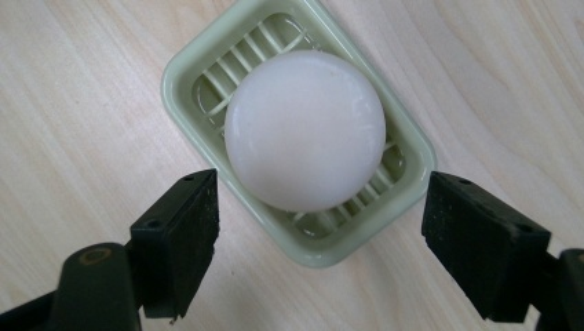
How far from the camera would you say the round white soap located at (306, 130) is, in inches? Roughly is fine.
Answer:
It's roughly 4 in from the lens.
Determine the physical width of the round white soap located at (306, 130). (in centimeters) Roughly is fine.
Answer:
6 cm, roughly.
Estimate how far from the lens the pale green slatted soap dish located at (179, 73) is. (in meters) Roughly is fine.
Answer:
The camera is 0.13 m from the pale green slatted soap dish located at (179, 73).
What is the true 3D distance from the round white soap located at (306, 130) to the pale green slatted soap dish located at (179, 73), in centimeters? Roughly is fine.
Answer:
Close to 7 cm.
